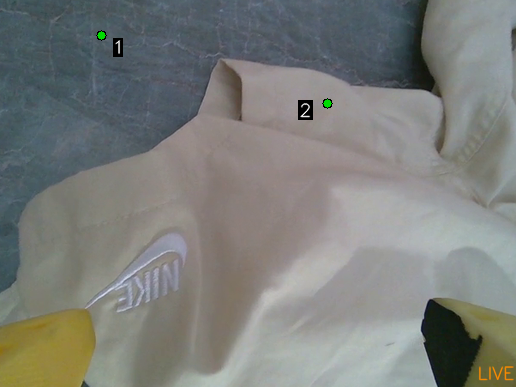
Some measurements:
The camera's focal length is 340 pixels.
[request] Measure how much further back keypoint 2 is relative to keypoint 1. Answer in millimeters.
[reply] 34
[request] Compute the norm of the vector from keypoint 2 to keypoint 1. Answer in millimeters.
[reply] 130
